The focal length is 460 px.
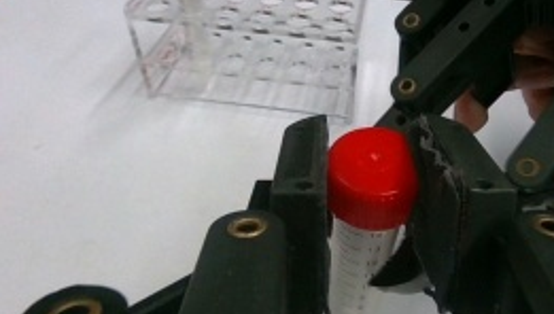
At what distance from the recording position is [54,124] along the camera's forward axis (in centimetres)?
33.6

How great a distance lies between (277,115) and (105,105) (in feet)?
0.414

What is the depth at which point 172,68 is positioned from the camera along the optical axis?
0.334 m

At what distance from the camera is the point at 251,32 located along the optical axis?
294mm

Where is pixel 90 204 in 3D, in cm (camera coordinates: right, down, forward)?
(-10.9, 2.8, 28.6)

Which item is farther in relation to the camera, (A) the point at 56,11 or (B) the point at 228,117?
(A) the point at 56,11

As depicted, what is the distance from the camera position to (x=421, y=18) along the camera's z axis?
0.137 meters

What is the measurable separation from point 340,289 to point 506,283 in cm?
5.1

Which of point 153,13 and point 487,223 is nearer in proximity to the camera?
point 487,223

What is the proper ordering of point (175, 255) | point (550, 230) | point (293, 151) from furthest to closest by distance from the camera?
point (175, 255), point (293, 151), point (550, 230)

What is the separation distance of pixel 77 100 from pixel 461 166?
1.093 ft

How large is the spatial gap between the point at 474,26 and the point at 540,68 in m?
0.052

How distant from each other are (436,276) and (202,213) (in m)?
0.210

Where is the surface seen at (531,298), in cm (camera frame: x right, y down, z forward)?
(3.5, 1.9, 6.0)

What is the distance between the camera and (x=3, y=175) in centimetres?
30.6

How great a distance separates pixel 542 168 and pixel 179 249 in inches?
8.00

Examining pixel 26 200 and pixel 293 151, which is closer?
pixel 293 151

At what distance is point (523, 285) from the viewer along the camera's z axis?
62 mm

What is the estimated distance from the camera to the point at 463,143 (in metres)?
0.084

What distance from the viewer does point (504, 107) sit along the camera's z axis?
1.093ft

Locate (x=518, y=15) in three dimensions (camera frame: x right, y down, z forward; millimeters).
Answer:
(72, -42, 129)

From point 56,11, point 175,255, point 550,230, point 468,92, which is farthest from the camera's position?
point 56,11

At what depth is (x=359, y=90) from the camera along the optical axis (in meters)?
0.353
